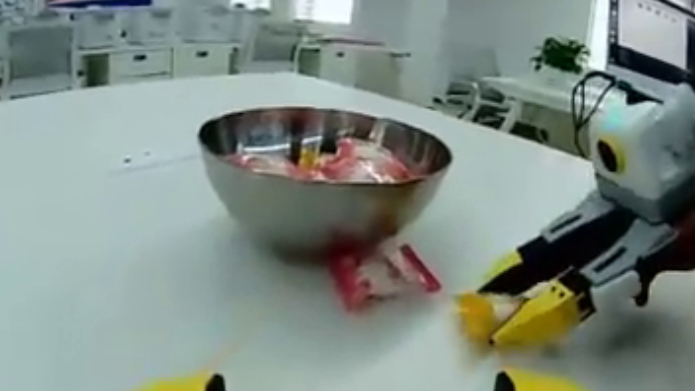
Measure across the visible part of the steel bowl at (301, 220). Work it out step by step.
Actual size ≈ 15.1 cm
Edges: (212, 182), (439, 182)
Size in the image = 439 - 212 = 227 px
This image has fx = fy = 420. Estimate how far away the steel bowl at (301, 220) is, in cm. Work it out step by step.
Depth = focal length × actual size / size in the image = 420 × 15.1 / 227 = 27.9 cm
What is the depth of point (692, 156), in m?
0.202
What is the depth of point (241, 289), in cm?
27.4
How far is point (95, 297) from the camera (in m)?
0.233
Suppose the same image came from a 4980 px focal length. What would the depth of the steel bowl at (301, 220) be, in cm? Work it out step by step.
Depth = focal length × actual size / size in the image = 4980 × 15.1 / 227 = 331.3 cm
